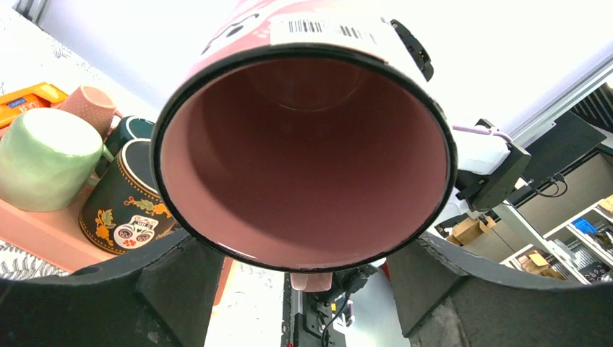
Question: Estimate the left/right move needed to align the gripper with the pale green mug at [54, 150]. Measure in mm. A rough figure will do.
Answer: Left 257 mm.

Question: Depth to the pale green mug at [54, 150], please. Measure in mm. A rough figure will do.
Answer: Approximately 314 mm.

